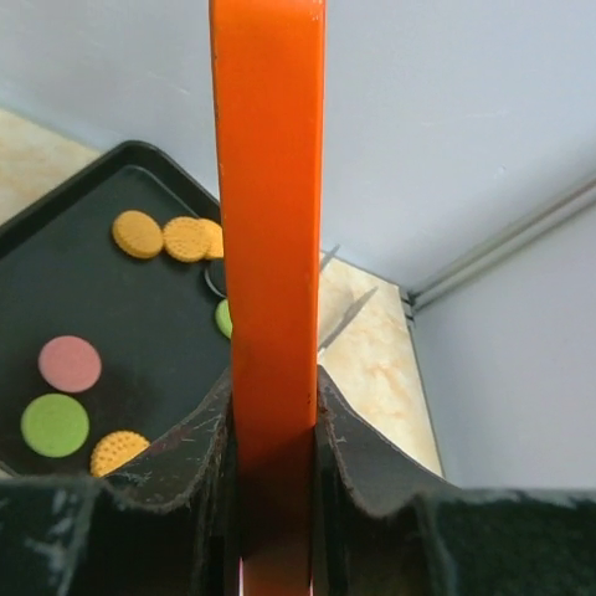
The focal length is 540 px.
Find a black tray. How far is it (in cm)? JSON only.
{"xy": [42, 282], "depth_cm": 42.7}
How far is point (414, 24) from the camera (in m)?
0.481
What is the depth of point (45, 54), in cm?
46.9
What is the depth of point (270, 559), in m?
0.115
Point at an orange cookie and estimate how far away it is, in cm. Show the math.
Pixel: (137, 232)
Endpoints: (119, 216), (156, 253)
Apparent size = √((156 − 119)² + (253 − 216)²) = 52 px
Real size ≈ 4.9 cm
Distance = focal length × real size ÷ apparent size = 540 × 4.9 ÷ 52 = 50.9 cm
